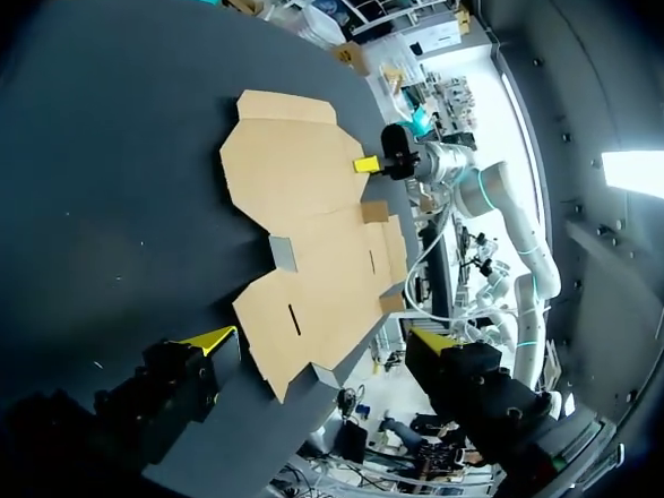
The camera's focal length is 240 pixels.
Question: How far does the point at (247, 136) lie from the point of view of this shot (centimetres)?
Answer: Approx. 23.6cm.

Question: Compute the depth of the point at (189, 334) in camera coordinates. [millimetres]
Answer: Approx. 174mm.

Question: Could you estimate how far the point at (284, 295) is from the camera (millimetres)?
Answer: Approx. 260mm.

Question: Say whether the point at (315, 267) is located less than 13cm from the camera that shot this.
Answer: Nope.

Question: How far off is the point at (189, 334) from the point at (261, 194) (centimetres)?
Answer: Approx. 16.3cm.

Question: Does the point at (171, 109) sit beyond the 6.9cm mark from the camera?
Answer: Yep.

